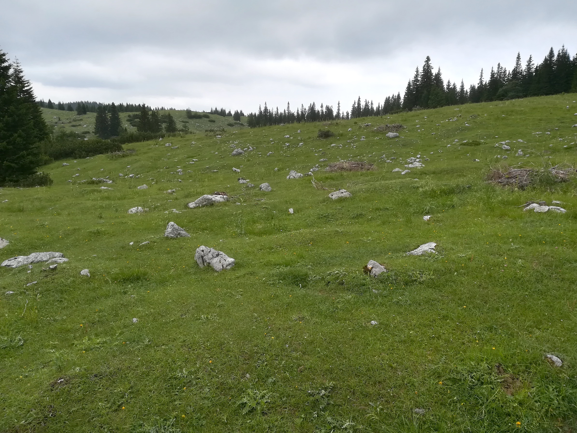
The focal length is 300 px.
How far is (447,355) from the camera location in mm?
5972

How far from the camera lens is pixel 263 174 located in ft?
93.8

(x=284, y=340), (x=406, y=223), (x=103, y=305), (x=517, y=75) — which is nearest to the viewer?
(x=284, y=340)

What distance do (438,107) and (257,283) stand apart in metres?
46.8

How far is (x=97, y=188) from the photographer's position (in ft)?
85.1

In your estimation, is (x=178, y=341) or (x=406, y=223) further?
(x=406, y=223)

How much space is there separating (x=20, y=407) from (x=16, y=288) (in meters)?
5.69

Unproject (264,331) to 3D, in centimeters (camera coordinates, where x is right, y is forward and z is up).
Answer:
(-57, 714, -271)

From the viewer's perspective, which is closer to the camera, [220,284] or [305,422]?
[305,422]

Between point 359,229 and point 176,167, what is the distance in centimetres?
2703

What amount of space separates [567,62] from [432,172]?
221 ft

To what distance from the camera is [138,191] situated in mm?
24740

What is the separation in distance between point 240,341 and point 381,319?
334 cm

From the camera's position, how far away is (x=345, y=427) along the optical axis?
4891mm

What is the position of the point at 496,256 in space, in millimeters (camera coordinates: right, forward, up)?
(6178, 8958, -1196)

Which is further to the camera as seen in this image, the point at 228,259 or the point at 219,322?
the point at 228,259

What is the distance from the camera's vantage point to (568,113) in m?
31.0

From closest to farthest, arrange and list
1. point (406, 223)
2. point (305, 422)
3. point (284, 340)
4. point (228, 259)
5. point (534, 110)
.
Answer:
point (305, 422) → point (284, 340) → point (228, 259) → point (406, 223) → point (534, 110)

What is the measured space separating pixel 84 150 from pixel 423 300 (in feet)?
174

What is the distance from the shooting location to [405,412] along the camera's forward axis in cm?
506

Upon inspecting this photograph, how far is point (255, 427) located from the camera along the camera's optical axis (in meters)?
5.04

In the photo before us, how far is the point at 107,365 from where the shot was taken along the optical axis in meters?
6.37

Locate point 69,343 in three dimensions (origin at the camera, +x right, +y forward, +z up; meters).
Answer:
(-5.26, 7.26, -3.05)
